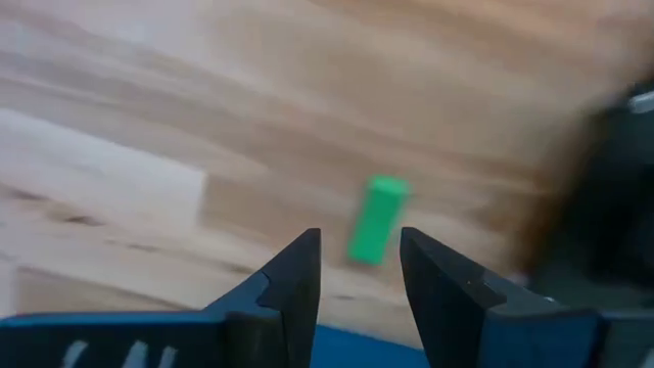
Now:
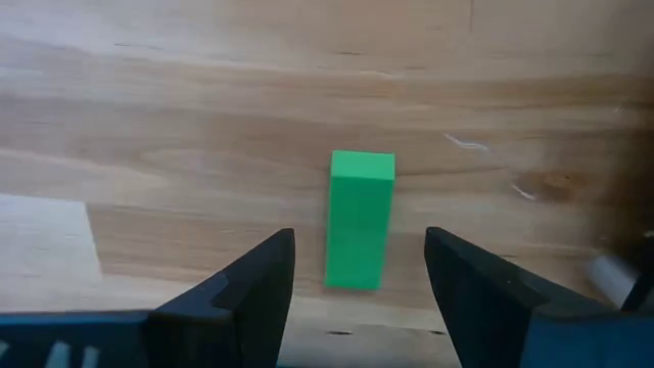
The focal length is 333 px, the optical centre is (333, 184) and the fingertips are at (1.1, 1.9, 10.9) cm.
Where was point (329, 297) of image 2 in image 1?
[347, 271]
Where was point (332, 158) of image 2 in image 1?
[370, 177]
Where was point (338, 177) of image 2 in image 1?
[370, 189]
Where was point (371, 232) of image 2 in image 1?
[384, 225]
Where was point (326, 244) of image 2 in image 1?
[352, 232]
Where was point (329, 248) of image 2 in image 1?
[354, 234]
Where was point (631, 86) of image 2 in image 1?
[531, 173]
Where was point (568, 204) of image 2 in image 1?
[497, 233]
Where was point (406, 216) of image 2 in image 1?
[404, 220]
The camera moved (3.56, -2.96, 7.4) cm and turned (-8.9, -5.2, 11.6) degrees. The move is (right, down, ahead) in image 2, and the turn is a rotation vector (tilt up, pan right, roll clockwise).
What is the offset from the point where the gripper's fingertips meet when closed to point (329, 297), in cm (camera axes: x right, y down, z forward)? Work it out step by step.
Match in image 1: (347, 271)
Lens distortion: small
Corrected for the turn = (347, 271) rotated by (8.9, 5.2, -11.6) degrees = (388, 211)
Shift in y = 211 - 297 = -86 px
Pixels from centre = 211 - 184 = 27 px
Depth = (focal length · move down - pixels from centre · move ahead) / shift = (333 · (-2.96) - 27 · 7.4) / (-86) = (-985.68 - 199.8) / (-86) = -1185.48 / (-86) = 13.8 cm
Right of the camera = (x - centre x) · depth / focal length = (329 - 333) · 13.8 / 333 = -0.2 cm
Down from the camera = (y - centre y) · depth / focal length = (297 - 184) · 13.8 / 333 = 4.7 cm
From the fingertips = (right, down, depth) - fingertips = (-0.2, 4.7, 13.8) - (1.1, 1.9, 10.9) = (-1.3, 2.8, 2.9) cm
Would the fingertips close on that exact spot? no
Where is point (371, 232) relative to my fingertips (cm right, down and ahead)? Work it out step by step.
Match in image 1: (384, 225)
Lens distortion: small
Corrected for the turn = (384, 225) rotated by (8.9, 5.2, -11.6) degrees = (417, 159)
Shift in y = 159 - 232 = -73 px
Pixels from centre = 159 - 184 = -25 px
Depth = (focal length · move down - pixels from centre · move ahead) / shift = (333 · (-2.96) - (-25) · 7.4) / (-73) = (-985.68 - (-185)) / (-73) = -800.68 / (-73) = 11.0 cm
Right of the camera = (x - centre x) · depth / focal length = (371 - 333) · 11.0 / 333 = 1.3 cm
Down from the camera = (y - centre y) · depth / focal length = (232 - 184) · 11.0 / 333 = 1.6 cm
From the fingertips = (right, down, depth) - fingertips = (1.3, 1.6, 11.0) - (1.1, 1.9, 10.9) = (0.2, -0.3, 0.1) cm
Would the fingertips close on that exact spot? yes
